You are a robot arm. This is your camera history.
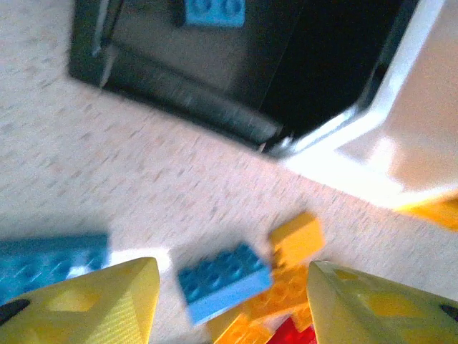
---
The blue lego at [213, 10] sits 14.0cm from the camera.
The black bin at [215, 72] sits 17.1cm from the camera.
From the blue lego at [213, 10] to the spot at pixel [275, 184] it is 12.7cm.
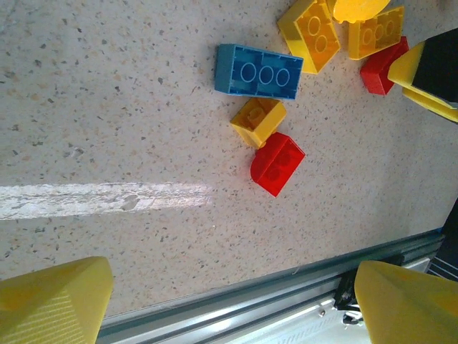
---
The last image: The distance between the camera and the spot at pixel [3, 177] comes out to 15.5cm.
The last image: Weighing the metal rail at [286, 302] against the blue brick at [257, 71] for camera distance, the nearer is the blue brick.
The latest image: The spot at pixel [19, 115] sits 14.8cm from the camera.
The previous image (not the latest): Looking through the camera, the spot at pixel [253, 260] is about 20.2cm away.
